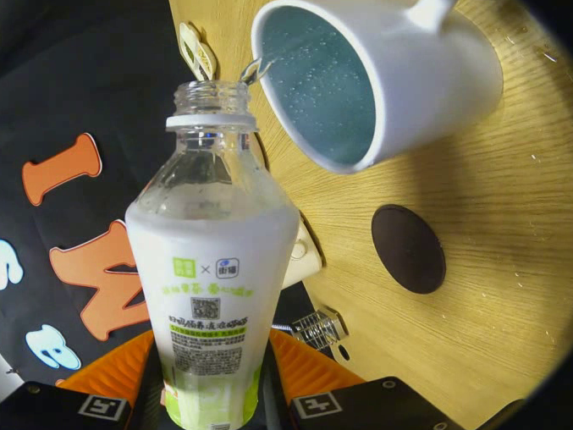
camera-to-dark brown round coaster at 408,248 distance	282 mm
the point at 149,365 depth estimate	92 mm
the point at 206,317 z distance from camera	82 mm
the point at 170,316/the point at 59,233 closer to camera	The point at 170,316
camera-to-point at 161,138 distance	701 mm
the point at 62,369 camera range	597 mm
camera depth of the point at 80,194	639 mm
